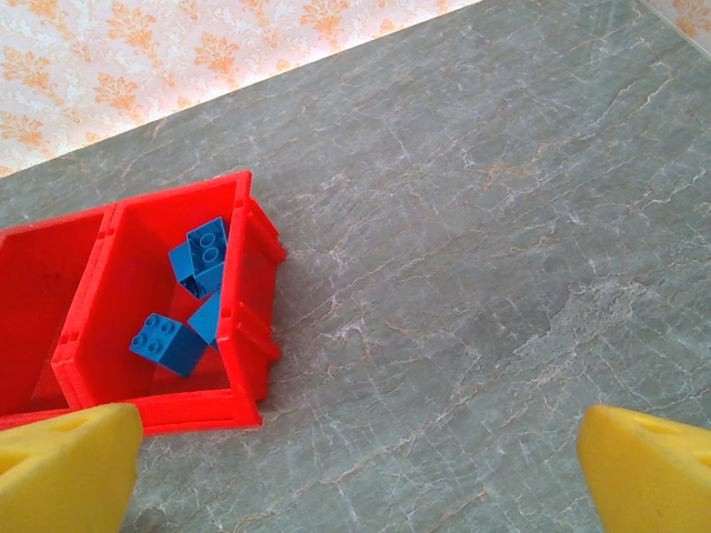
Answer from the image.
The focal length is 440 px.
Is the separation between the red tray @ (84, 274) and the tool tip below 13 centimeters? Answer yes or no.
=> no
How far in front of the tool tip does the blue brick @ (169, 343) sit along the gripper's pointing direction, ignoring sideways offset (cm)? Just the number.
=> 18.8
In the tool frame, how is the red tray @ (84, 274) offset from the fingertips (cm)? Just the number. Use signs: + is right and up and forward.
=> [-20.4, -7.5, 21.4]
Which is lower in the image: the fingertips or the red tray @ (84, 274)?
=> the fingertips
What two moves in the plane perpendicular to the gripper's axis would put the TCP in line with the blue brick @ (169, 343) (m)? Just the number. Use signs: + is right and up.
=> [-0.139, -0.118]
